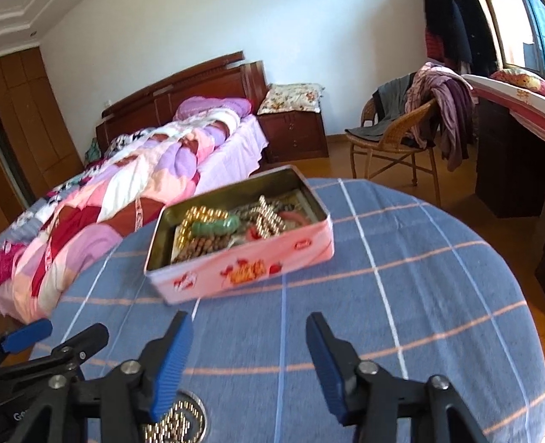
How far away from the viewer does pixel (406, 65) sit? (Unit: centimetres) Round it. I'd estimate 184 cm.
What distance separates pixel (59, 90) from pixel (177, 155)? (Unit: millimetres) The distance is about 3235 mm.
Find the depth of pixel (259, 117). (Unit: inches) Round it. 81 in, roughly.
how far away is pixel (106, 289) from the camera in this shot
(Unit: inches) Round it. Its depth is about 12 in.
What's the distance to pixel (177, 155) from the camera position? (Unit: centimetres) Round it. Its depth is about 98 cm.
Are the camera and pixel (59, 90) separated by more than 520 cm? no
